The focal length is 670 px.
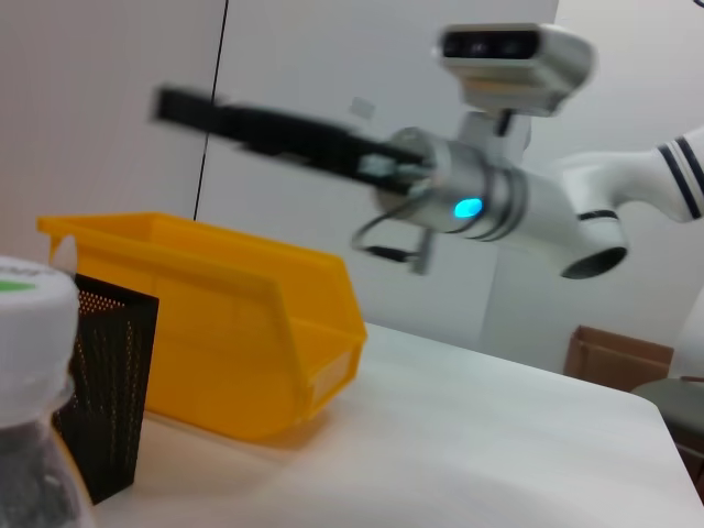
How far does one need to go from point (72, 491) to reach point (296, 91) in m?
0.778

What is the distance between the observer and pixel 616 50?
231.1 centimetres

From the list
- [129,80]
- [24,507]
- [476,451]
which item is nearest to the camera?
[24,507]

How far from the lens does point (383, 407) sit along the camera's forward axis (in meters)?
0.576

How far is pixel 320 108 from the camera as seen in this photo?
847mm

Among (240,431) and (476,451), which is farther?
(476,451)

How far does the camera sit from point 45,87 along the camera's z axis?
596 mm

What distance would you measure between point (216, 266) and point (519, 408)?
34.8 cm

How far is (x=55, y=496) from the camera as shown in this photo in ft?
0.369

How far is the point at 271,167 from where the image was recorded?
872 mm

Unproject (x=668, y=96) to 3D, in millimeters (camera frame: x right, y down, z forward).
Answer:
(1098, -581, 2295)

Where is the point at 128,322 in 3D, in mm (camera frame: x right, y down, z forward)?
(-110, 28, 343)

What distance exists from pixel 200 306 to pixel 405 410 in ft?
0.721

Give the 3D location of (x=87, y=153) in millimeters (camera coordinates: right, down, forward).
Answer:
(-254, -113, 669)

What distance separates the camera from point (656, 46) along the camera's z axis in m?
2.278

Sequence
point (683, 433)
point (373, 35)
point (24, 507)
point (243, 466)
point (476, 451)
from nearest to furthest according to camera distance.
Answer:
point (24, 507)
point (243, 466)
point (476, 451)
point (373, 35)
point (683, 433)

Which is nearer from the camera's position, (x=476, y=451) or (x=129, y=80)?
(x=476, y=451)

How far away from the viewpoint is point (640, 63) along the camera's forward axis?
2.299 metres

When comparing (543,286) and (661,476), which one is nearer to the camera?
(661,476)

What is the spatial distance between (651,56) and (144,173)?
81.43 inches

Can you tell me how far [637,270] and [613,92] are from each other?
2.118ft

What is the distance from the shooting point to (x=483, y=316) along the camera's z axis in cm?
84.4

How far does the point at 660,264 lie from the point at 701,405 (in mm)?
562
